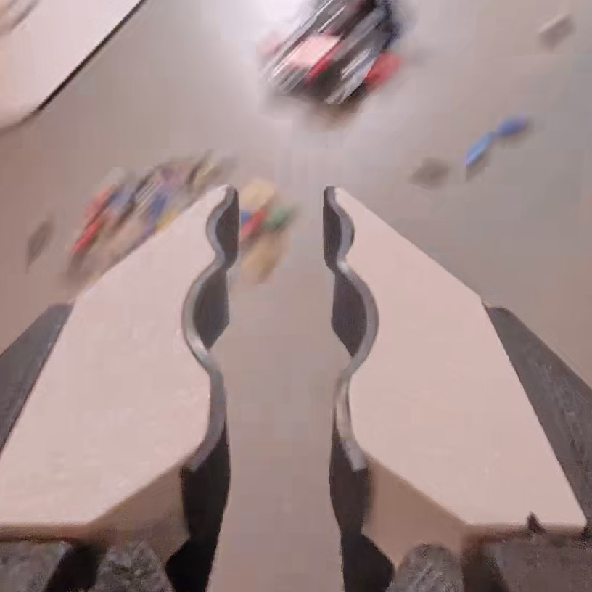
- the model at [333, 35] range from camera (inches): 12.9
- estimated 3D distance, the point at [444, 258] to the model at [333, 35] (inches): 5.7
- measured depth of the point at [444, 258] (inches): 11.6
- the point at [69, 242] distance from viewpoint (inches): 12.9
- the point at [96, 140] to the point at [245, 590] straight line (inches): 10.3
